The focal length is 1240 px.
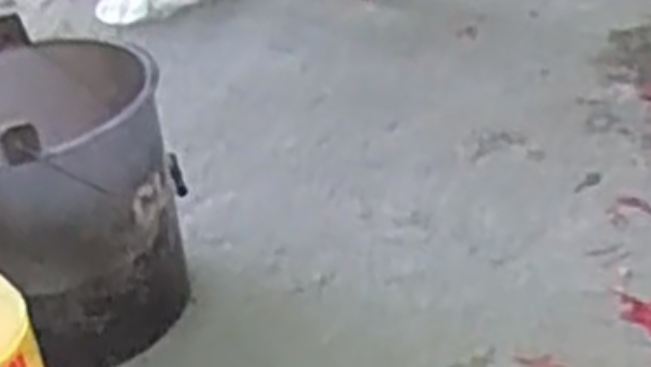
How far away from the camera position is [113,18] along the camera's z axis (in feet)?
7.196

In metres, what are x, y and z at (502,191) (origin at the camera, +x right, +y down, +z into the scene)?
(0.219, 0.010, 1.526)

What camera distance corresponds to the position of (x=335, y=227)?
1.541 m

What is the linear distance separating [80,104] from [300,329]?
0.367 meters

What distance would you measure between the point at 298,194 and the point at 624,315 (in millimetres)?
476

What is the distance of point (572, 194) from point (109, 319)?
0.581m

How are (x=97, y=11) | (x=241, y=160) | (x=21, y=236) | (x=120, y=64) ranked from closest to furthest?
(x=21, y=236) → (x=120, y=64) → (x=241, y=160) → (x=97, y=11)

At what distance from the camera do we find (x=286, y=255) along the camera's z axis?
150.1 centimetres

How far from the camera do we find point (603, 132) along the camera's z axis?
1.611 meters

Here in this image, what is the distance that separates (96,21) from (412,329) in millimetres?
1078

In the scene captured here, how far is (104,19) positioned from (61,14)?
11.8 centimetres

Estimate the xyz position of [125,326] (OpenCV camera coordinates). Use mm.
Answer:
(-213, 152, 1337)

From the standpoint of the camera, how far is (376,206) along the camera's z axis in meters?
1.551

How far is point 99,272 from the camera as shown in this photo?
4.288ft

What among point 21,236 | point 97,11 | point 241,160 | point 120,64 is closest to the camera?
point 21,236

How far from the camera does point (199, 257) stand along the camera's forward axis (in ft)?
4.990

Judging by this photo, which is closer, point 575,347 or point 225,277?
point 575,347

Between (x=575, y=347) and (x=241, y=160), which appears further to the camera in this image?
(x=241, y=160)

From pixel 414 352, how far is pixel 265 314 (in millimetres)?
194

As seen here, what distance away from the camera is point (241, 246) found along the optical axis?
1523mm

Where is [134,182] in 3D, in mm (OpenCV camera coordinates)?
(-200, -1, 1308)

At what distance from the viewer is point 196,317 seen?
56.34 inches

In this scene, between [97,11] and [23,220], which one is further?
[97,11]
